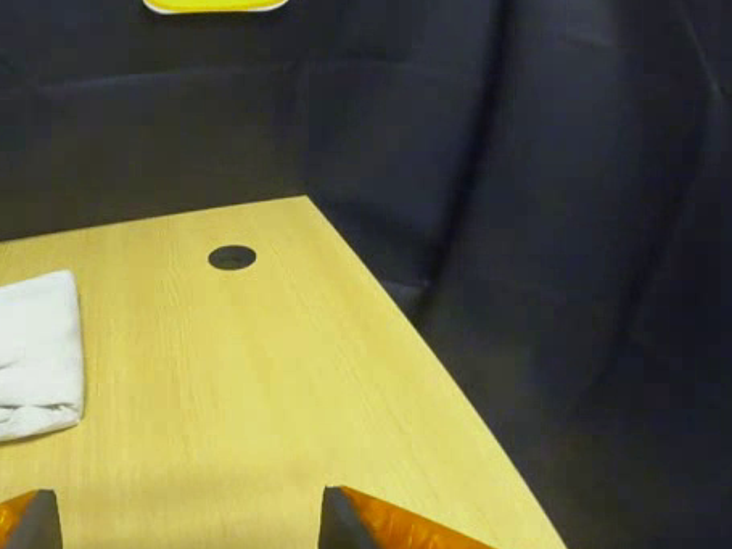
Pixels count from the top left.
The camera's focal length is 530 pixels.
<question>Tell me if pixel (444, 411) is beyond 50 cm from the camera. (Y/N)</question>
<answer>N</answer>
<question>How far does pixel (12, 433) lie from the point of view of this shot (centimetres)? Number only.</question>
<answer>31.5</answer>
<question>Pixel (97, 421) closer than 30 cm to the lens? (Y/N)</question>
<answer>N</answer>
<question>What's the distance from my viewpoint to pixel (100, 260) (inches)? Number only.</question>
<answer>21.6</answer>
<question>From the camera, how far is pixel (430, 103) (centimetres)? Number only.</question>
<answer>68.0</answer>
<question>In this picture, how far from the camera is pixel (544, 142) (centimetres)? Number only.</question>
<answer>64.8</answer>
